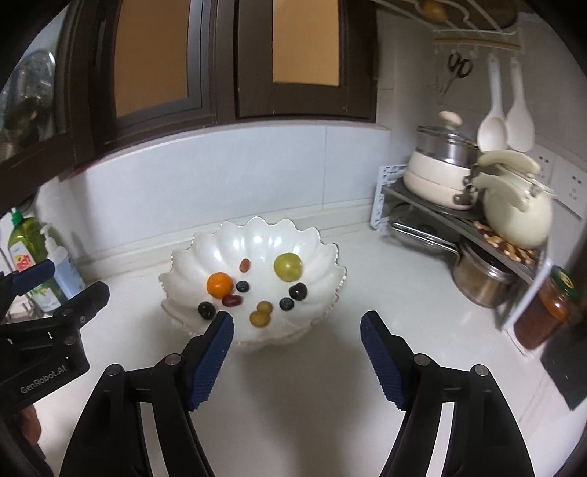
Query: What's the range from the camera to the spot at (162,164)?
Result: About 344 mm from the camera.
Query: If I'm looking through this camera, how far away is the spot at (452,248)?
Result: Looks like 376 mm.
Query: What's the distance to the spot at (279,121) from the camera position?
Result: About 422 mm from the camera.
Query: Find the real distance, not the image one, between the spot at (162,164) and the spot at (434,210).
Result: approx 513 mm
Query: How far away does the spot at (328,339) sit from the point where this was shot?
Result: Roughly 303 mm.
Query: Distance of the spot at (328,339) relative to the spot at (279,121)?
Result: It comes to 427 mm.
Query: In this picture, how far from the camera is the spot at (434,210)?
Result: That's 362 mm.
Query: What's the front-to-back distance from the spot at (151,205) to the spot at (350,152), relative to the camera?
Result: It's 91 mm deeper.
